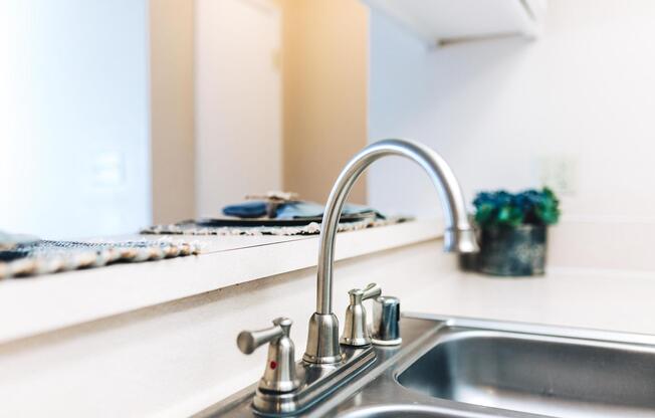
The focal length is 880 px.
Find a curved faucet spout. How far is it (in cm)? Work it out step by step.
Position in the image: (332, 216)
Edge pixels: (303, 357), (434, 152)
Size in the image = √((434 - 303)² + (357 - 152)²) = 243 px
Real size ≈ 25.7 cm
Distance = focal length × real size / size in the image = 880 × 25.7 / 243 = 93.1 cm
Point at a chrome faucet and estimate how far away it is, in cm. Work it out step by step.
Position in the image: (323, 323)
Edge pixels: (271, 415), (434, 152)
Size in the image = √((434 - 271)² + (415 - 152)²) = 309 px
Real size ≈ 32.6 cm
Distance = focal length × real size / size in the image = 880 × 32.6 / 309 = 92.8 cm
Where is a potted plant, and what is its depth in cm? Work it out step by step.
Position in the image: (514, 231)
Edge pixels: (496, 274), (530, 190)
Size in the image = √((530 - 496)² + (274 - 190)²) = 91 px
Real size ≈ 16.0 cm
Distance = focal length × real size / size in the image = 880 × 16.0 / 91 = 154.7 cm
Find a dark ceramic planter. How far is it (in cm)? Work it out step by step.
Position in the image: (512, 250)
Edge pixels: (477, 254), (544, 247)
Size in the image = √((544 - 477)² + (254 - 247)²) = 67 px
Real size ≈ 11.9 cm
Distance = focal length × real size / size in the image = 880 × 11.9 / 67 = 156.3 cm
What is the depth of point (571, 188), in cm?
161.6
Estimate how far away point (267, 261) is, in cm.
98.4
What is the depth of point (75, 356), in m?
0.83
